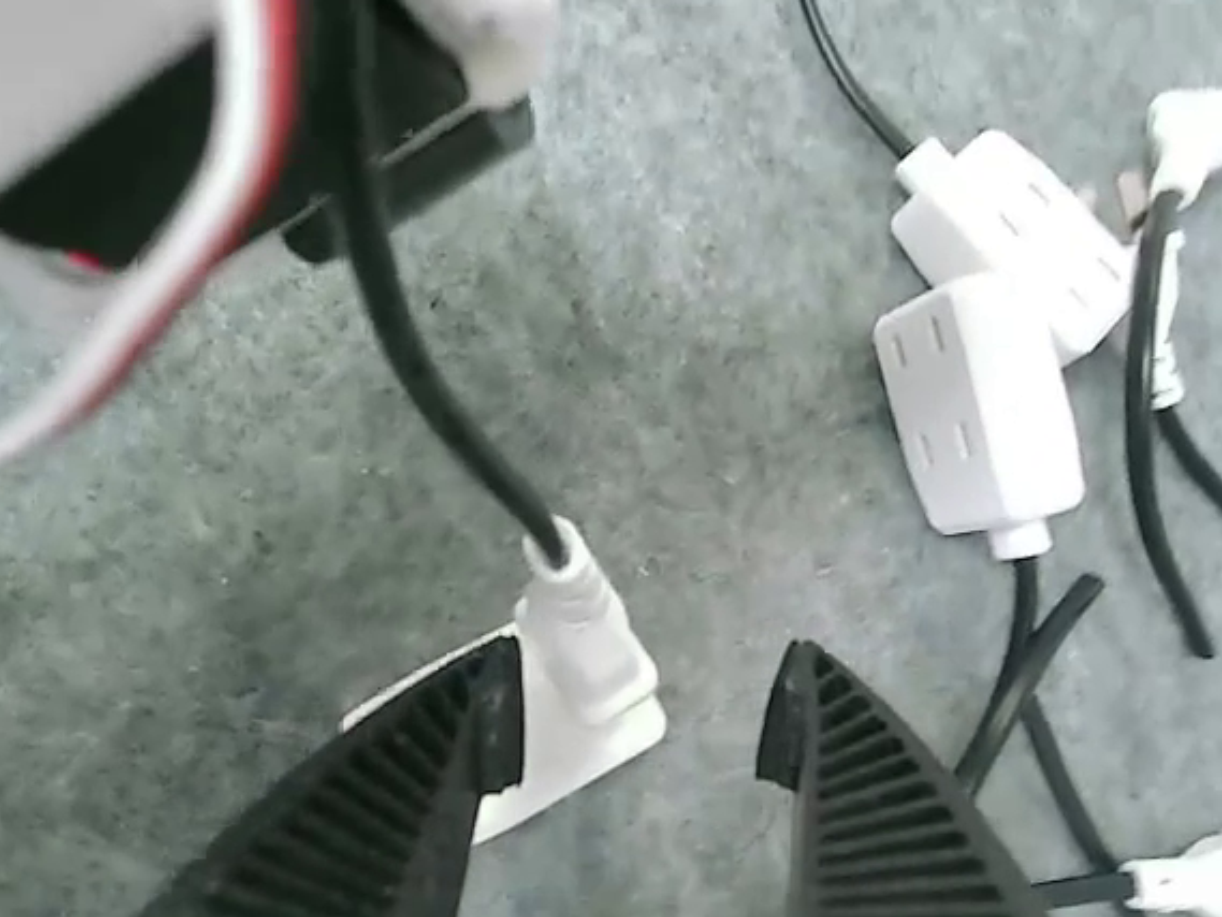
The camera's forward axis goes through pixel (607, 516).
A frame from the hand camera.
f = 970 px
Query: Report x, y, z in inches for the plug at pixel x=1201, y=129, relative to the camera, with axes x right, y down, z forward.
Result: (5.5, -3.6, 9.0)
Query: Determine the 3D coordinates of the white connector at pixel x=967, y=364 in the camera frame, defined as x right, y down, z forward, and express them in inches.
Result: (2.8, -1.2, 7.4)
